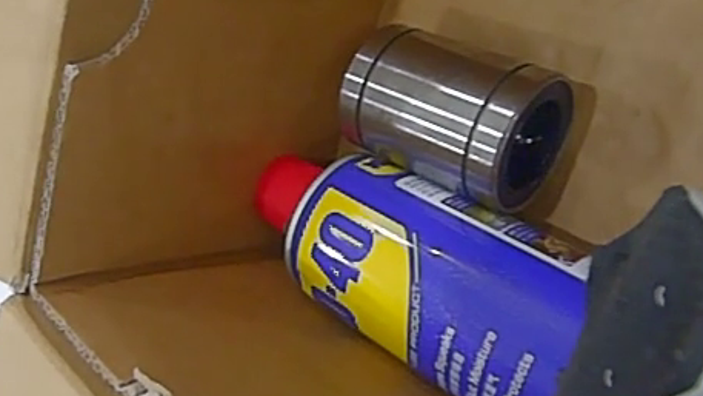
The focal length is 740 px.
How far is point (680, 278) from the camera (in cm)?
8.2
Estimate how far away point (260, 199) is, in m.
0.314
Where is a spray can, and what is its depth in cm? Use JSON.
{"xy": [476, 296], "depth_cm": 23.4}
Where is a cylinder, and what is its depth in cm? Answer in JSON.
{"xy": [476, 122], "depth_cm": 24.3}
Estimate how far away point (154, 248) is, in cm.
29.3
